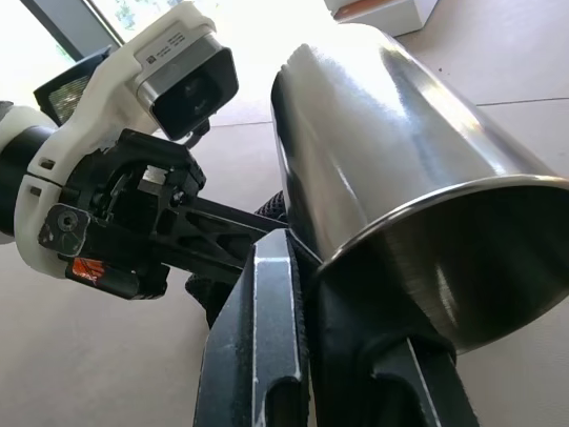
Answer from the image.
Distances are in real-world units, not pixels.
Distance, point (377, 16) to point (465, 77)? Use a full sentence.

The distance from point (377, 16) to point (465, 77) is 107 mm.

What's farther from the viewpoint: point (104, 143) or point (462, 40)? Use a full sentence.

Of point (104, 143) and point (462, 40), the one with the larger depth is point (462, 40).

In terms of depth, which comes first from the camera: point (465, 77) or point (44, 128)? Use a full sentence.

In this photo, of point (465, 77) and point (44, 128), the one closer to the camera is point (44, 128).

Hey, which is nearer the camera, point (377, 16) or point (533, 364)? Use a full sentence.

Of point (377, 16) and point (533, 364), the shallower in depth is point (533, 364).

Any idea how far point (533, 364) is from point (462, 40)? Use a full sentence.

The actual distance between point (533, 364) and point (462, 40) is close to 228 mm.

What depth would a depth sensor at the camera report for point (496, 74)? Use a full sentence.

The distance from the camera to point (496, 74) is 247 mm.

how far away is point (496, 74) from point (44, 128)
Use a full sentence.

Between point (44, 128) and point (496, 74), the distance is 240 mm.

